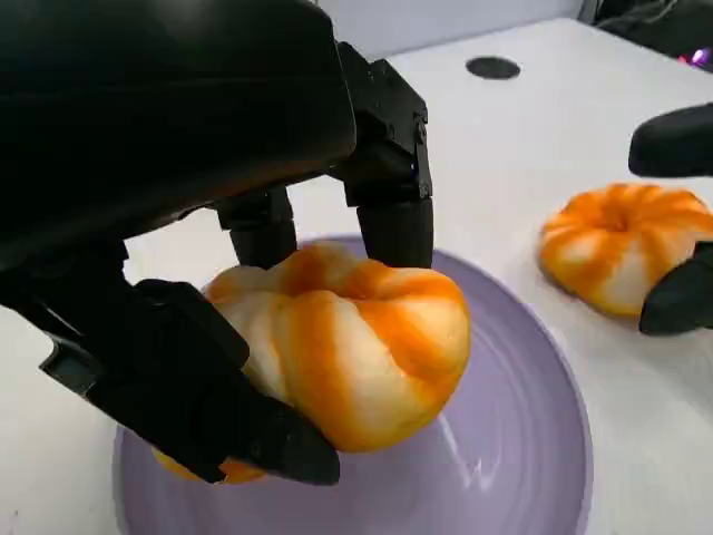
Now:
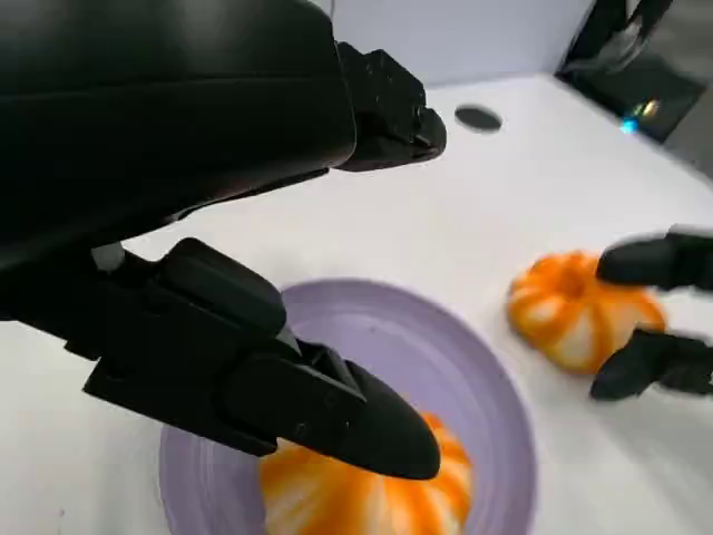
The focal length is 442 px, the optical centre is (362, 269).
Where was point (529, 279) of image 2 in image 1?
[562, 219]
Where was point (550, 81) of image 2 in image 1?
[574, 22]
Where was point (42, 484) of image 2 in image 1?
out of view
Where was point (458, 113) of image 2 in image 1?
[469, 65]
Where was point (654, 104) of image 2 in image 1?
[704, 49]
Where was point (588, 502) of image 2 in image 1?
[663, 476]
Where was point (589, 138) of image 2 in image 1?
[625, 71]
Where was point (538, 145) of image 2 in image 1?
[564, 85]
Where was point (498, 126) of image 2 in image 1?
[516, 72]
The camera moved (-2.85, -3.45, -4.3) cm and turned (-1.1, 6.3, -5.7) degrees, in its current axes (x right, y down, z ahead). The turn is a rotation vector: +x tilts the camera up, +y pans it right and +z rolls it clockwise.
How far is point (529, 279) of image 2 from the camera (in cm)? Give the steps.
Match in image 1: (562, 219)
Lens distortion: small
With the camera's turn undone = (562, 219) rotated by (1.1, -6.3, 5.7) degrees = (511, 230)
Disparity in y = 230 - 279 = -49 px
Pixels from centre = 230 - 269 = -39 px
Depth = (focal length · move down - pixels from centre · move ahead) / disparity = (442 · (-3.45) - (-39) · (-4.3)) / (-49) = (-1524.9 - 167.7) / (-49) = -1692.6 / (-49) = 34.5 cm
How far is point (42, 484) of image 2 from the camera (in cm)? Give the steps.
Match in image 1: out of view, so can't triangulate
Depth ≈ 22.2 cm
